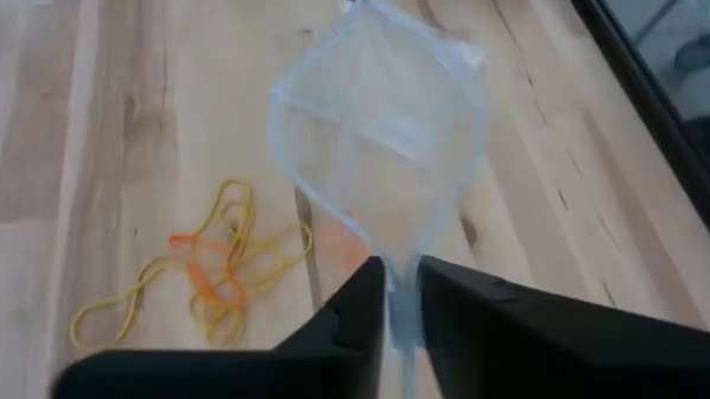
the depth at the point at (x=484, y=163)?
34.3 cm
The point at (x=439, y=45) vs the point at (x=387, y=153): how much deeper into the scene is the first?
6.8 cm
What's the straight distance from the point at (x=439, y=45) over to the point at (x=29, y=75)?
38.4 cm
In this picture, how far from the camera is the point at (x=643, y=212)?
33.7 cm
